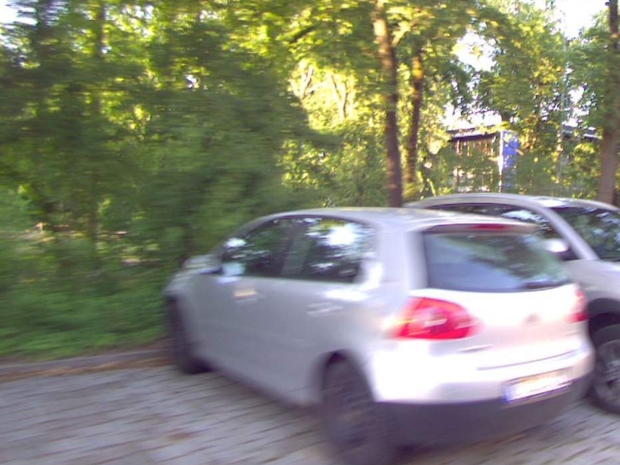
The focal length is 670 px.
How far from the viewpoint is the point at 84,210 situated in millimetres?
9982

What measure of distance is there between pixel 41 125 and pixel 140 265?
224cm

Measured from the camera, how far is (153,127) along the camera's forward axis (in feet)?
31.5

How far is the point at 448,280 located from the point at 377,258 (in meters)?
0.49

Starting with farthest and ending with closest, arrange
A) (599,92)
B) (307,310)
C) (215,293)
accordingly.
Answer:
(599,92) → (215,293) → (307,310)

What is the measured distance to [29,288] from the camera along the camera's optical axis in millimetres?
7100

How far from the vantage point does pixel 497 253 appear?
4.38 meters

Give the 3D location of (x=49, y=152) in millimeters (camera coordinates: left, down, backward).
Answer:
(3947, -1198, -11114)

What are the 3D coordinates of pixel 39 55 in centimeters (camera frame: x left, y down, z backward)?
(322, -208, -876)

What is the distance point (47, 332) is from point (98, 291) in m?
1.14

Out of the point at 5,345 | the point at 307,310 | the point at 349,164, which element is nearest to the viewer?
the point at 307,310

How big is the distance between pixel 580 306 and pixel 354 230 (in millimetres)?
1534

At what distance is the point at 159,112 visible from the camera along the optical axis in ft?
27.0

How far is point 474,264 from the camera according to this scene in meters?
4.36

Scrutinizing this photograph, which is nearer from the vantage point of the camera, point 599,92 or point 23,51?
point 23,51

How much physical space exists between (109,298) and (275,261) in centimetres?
296

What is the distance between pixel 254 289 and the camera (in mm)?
4807

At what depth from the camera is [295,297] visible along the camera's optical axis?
4373mm

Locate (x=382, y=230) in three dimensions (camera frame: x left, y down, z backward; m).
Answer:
(-0.44, -0.01, -3.92)

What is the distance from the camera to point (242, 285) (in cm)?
502

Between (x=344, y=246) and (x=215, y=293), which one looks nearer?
(x=344, y=246)

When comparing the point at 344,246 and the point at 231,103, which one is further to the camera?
the point at 231,103

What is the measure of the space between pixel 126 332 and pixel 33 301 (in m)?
0.86
